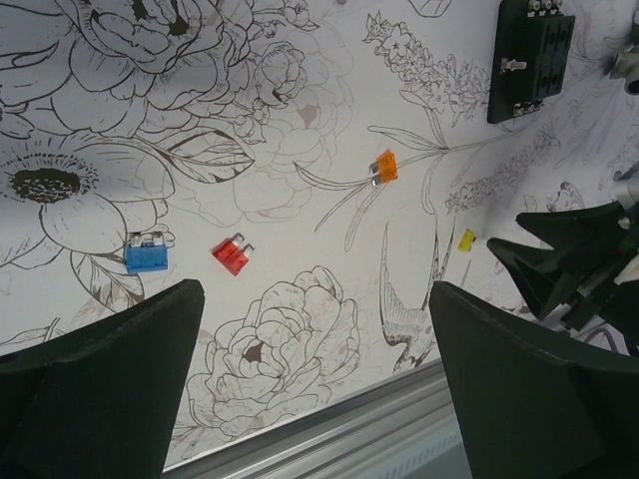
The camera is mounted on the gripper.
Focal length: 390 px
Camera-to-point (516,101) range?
I'd estimate 30.7cm.

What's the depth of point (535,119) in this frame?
The depth is 34.9cm.

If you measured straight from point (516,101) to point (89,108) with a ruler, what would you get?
About 29.6cm apart.

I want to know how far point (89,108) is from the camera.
Point (89,108) sits about 15.9cm away.

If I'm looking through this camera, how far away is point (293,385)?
That's 29.2cm.

